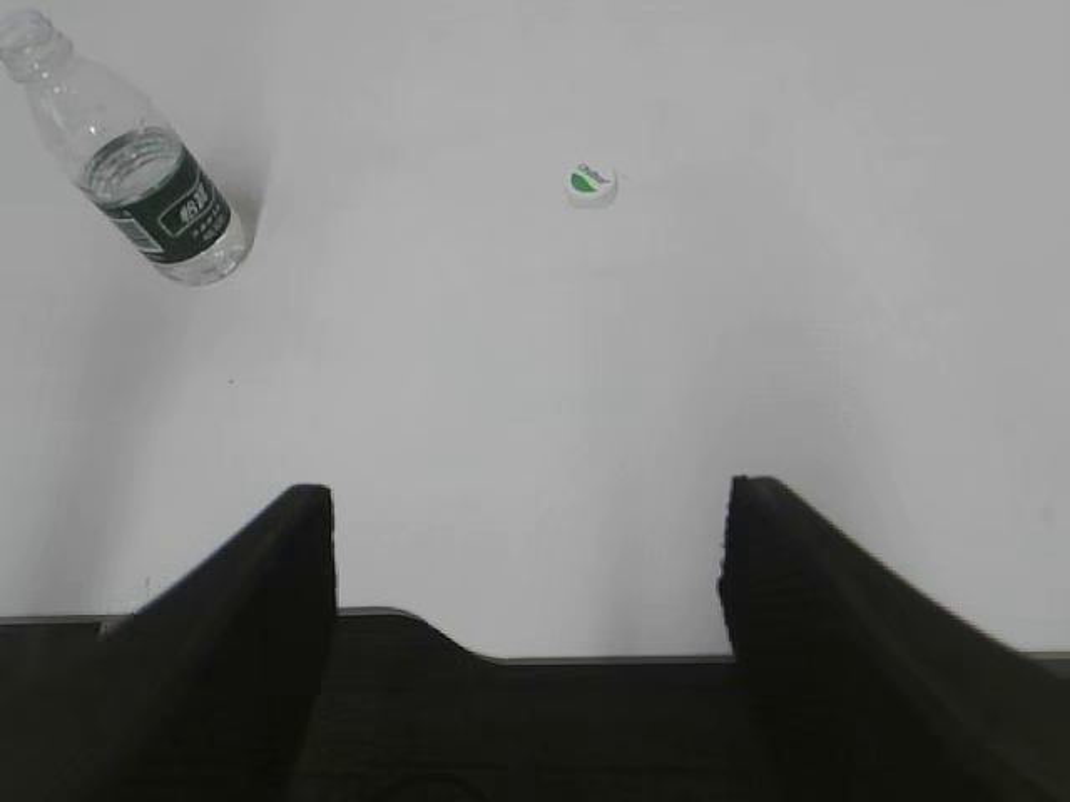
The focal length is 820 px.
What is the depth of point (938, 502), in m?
0.372
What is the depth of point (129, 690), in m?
0.071
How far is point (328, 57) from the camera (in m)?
0.600
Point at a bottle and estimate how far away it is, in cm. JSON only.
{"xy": [102, 129], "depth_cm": 41.6}
